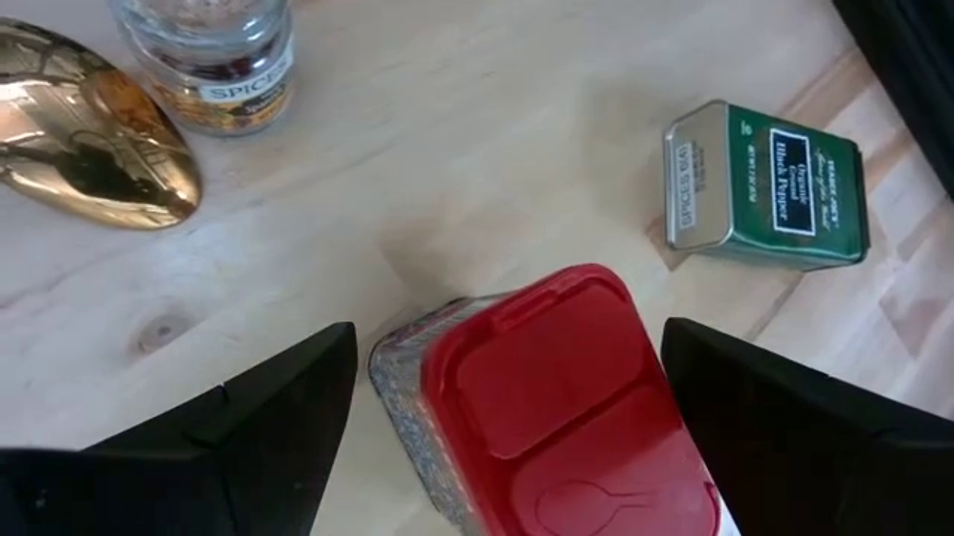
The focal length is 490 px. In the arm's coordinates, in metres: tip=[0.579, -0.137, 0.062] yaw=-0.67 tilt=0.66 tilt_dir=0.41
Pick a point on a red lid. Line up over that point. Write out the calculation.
Red lid: at (567, 402)
Going straight down, the gripper lands at: (521, 348)
Error right in the picture ≈ 0.001 m
Error up in the picture ≈ -0.011 m
Picture right, in the arm's axes = (cos(yaw), sin(yaw)) = (cos(-0.67), sin(-0.67)) = (0.784, -0.621)
Picture up, in the arm's axes = (-sin(yaw), cos(yaw)) = (0.621, 0.784)
Move = error right × picture right + error up × picture up = 0.001 × (0.784, -0.621) + (-0.011) × (0.621, 0.784) = (-0.006, -0.009) m
Goal = tip + move = (0.579, -0.137) + (-0.006, -0.009) = (0.573, -0.146) m
Distance to move = √((-0.006)² + (-0.009)²) = 0.011 m
Lined up before moving (within 0.02 m)? 0.011 < 0.02, so yes
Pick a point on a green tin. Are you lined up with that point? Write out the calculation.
Green tin: at (768, 188)
Going straight down, the gripper lands at: (521, 348)
Error right in the picture ≈ 0.124 m
Error up in the picture ≈ 0.065 m
Picture right, in the arm's axes = (cos(yaw), sin(yaw)) = (cos(-0.67), sin(-0.67)) = (0.784, -0.621)
Picture up, in the arm's axes = (-sin(yaw), cos(yaw)) = (0.621, 0.784)
Move = error right × picture right + error up × picture up = 0.124 × (0.784, -0.621) + 0.065 × (0.621, 0.784) = (0.138, -0.026) m
Goal = tip + move = (0.579, -0.137) + (0.138, -0.026) = (0.717, -0.163) m
Distance to move = √(0.138² + (-0.026)²) = 0.140 m
Lined up (within 0.02 m)? 0.140 ≥ 0.02, so no
